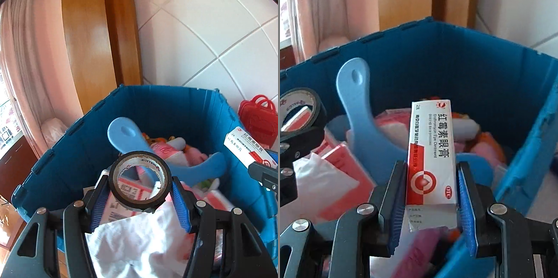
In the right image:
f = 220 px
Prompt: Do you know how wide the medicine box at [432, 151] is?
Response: Edge to edge, the medicine box at [432, 151] spans 2.5 cm.

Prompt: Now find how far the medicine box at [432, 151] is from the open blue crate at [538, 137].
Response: The estimated distance from the medicine box at [432, 151] to the open blue crate at [538, 137] is 14.9 cm.

